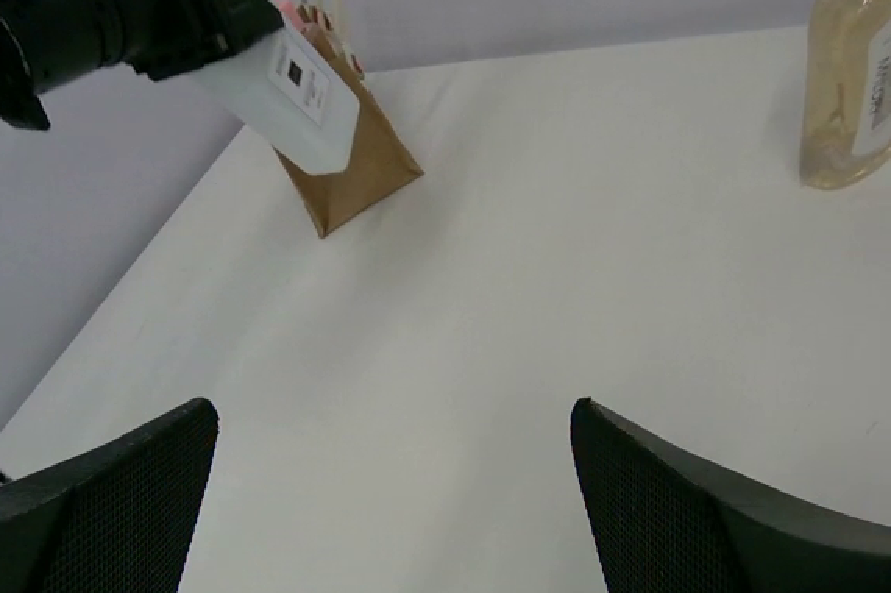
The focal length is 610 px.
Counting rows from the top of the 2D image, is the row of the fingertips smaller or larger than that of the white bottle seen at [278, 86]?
larger
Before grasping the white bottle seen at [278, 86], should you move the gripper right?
nope
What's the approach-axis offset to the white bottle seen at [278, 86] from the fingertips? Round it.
32 centimetres
